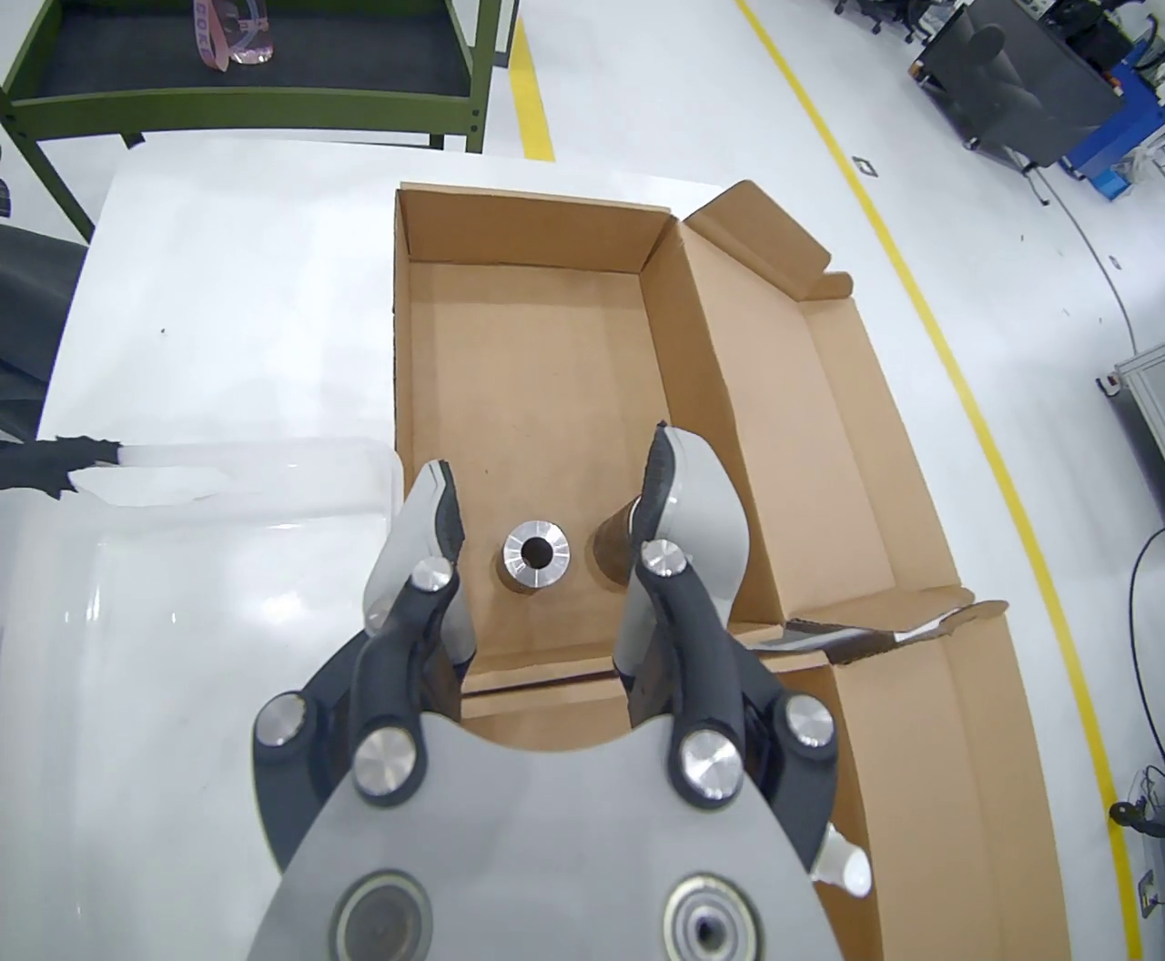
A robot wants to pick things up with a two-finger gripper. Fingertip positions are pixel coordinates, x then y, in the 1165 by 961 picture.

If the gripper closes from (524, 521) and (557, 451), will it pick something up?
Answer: No

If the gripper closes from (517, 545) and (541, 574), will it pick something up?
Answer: No

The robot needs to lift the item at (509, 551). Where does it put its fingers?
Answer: [[499, 524], [560, 596]]

